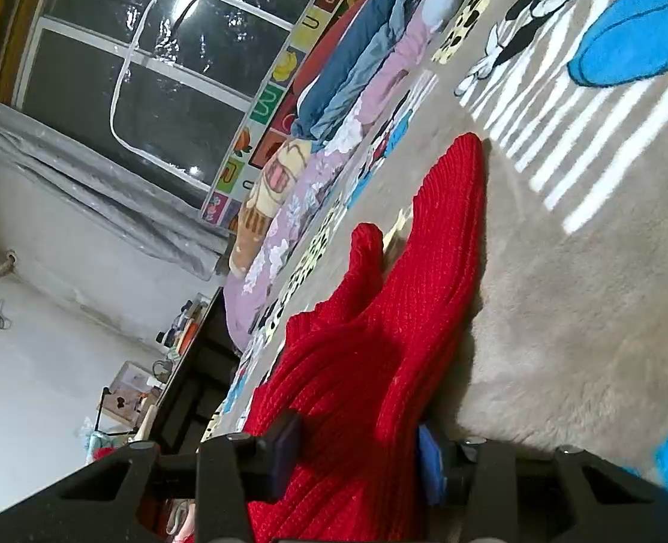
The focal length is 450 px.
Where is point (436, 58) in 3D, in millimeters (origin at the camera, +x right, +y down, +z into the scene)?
(167, -363, 680)

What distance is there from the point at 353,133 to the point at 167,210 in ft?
3.544

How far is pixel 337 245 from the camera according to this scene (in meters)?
0.613

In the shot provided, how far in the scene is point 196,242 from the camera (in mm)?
1942

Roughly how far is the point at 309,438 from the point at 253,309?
1.450 meters

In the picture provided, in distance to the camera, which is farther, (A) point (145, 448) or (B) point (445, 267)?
(B) point (445, 267)

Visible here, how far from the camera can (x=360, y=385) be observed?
149 millimetres

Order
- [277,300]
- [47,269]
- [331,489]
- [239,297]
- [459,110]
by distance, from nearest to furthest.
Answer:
[331,489] → [459,110] → [277,300] → [239,297] → [47,269]

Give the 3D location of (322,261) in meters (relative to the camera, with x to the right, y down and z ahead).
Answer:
(-0.018, -0.015, 0.673)

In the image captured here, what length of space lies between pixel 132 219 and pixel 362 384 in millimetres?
1978

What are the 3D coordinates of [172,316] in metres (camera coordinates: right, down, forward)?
(-0.872, 0.229, 2.299)

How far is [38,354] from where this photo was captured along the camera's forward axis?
2.006 metres

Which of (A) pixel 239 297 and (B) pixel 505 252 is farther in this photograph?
(A) pixel 239 297

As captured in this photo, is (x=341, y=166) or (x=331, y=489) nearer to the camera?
(x=331, y=489)

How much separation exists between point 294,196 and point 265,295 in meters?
0.350

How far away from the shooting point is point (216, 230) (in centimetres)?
197.0

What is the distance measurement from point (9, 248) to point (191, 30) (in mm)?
1719

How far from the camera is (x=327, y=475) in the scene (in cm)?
12.3

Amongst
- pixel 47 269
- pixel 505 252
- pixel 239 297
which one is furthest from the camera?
pixel 47 269

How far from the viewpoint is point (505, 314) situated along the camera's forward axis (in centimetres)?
14.7

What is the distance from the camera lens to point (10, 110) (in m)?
1.742

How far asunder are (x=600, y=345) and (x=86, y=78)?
7.376 feet

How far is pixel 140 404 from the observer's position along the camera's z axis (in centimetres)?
203.7
